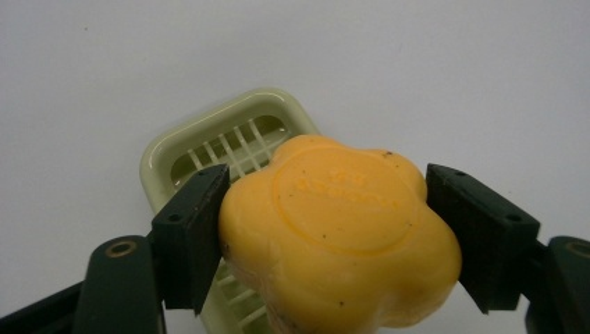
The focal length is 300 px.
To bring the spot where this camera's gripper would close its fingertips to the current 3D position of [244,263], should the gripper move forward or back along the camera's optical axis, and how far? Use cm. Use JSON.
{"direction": "back", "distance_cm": 4.1}

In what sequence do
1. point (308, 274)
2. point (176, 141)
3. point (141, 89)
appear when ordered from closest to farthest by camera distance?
1. point (308, 274)
2. point (176, 141)
3. point (141, 89)

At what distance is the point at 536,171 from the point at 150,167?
21.5cm

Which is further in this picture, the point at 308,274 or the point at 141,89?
the point at 141,89

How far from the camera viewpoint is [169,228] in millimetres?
65

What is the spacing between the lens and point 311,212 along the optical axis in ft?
0.23

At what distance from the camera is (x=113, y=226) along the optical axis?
0.537 ft

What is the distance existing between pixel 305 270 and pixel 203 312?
0.08 m

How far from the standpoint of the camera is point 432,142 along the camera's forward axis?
18.4 centimetres

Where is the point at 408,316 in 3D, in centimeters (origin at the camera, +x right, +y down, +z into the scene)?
(2.6, 3.4, 6.9)

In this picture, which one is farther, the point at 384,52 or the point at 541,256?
the point at 384,52

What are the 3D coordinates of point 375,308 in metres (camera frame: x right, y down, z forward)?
(0.016, 0.029, 0.061)

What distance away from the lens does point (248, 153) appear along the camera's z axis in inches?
6.40

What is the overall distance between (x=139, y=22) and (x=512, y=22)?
0.27 m

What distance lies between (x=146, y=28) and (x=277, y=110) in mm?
124

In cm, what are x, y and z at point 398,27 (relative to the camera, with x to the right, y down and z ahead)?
(7.3, -9.9, 21.2)

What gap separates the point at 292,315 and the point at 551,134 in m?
0.21

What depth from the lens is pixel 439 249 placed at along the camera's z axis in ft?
0.22

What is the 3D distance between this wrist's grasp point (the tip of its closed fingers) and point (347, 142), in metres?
0.08

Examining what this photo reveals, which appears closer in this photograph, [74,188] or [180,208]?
[180,208]

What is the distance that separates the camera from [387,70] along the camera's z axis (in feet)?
0.66

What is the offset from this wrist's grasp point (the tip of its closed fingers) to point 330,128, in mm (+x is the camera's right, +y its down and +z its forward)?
(12, -31, 72)

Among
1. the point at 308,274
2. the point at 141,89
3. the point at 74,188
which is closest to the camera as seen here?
the point at 308,274

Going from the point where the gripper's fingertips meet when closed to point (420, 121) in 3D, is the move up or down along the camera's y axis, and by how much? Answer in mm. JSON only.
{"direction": "up", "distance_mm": 36}

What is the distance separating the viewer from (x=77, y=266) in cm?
15.6

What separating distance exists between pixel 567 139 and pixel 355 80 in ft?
0.45

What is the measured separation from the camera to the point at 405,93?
195 millimetres
